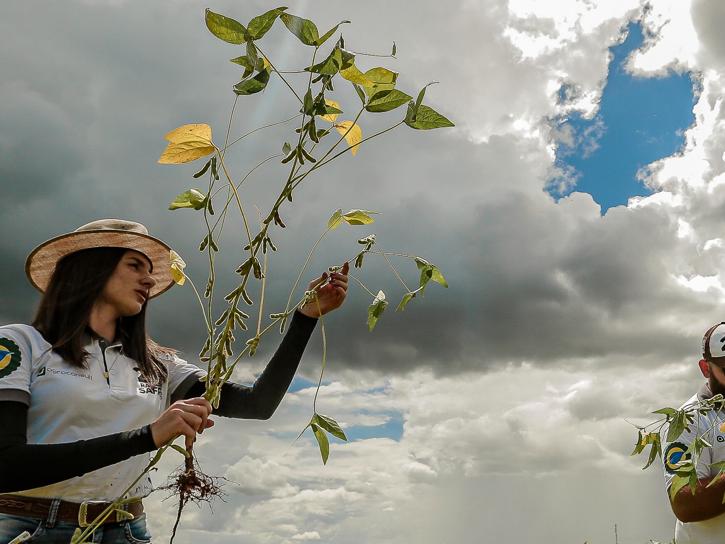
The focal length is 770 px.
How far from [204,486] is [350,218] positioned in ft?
3.25

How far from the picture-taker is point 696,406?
11.6ft

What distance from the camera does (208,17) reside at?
5.26ft

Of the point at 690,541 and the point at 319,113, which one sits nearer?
the point at 319,113

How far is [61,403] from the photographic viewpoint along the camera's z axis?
2.88 metres

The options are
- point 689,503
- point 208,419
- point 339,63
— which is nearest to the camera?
point 339,63

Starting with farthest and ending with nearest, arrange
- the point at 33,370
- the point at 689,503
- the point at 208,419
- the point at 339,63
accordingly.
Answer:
the point at 689,503
the point at 33,370
the point at 208,419
the point at 339,63

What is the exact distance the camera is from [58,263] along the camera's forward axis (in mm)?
3291

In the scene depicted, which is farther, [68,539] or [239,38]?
[68,539]

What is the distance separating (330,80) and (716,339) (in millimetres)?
2928

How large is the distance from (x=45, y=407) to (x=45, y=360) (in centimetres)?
16

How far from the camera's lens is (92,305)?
3.09 meters

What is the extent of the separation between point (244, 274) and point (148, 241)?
1470 mm

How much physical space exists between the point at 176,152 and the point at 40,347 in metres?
1.45

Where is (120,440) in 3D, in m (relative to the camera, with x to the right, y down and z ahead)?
(-0.65, 0.47, 2.49)

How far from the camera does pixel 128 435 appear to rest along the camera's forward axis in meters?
2.47

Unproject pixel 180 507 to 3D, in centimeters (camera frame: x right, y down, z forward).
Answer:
(-48, 66, 243)

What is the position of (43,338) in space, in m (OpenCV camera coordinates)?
(-1.04, 0.22, 3.01)

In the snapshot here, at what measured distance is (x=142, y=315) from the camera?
3.33 metres

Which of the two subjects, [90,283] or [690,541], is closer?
[90,283]

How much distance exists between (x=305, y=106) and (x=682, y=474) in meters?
1.80

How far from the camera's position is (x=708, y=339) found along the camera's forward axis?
382 cm

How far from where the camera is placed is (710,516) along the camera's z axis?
3.36 metres
